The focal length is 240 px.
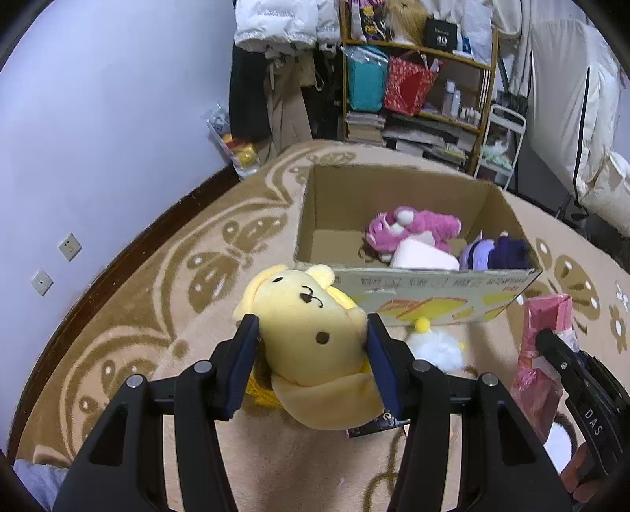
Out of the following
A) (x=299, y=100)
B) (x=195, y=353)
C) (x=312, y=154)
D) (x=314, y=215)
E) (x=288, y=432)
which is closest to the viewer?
(x=288, y=432)

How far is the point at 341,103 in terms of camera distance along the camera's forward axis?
40.33 inches

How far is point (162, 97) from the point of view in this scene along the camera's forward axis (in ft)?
2.406

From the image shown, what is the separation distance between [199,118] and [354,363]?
1.256 meters

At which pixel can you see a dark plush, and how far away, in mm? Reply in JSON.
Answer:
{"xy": [508, 250], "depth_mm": 191}

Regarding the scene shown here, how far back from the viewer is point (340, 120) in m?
1.086

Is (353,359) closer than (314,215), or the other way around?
(353,359)

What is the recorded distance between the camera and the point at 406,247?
0.255m

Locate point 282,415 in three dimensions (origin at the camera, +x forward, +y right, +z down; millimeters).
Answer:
(189, -27, 146)

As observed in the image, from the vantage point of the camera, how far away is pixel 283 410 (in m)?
0.192

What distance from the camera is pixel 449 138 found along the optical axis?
968 millimetres

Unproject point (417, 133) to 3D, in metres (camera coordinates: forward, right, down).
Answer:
(1.004, 0.521, -0.607)

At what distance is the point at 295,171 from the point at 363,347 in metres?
0.461

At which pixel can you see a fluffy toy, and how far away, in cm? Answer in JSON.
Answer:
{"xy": [435, 347], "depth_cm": 19.0}

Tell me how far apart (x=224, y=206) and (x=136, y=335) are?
0.901 feet

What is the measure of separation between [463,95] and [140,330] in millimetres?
1495

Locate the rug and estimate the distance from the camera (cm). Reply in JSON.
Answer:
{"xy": [158, 299], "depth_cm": 29.0}

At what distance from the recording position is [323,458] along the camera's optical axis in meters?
0.162

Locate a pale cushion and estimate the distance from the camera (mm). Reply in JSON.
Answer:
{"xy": [425, 258], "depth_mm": 241}

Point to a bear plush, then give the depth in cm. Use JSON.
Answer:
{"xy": [311, 335], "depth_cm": 10.2}

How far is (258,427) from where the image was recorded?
180mm

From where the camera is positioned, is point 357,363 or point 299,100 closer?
point 357,363
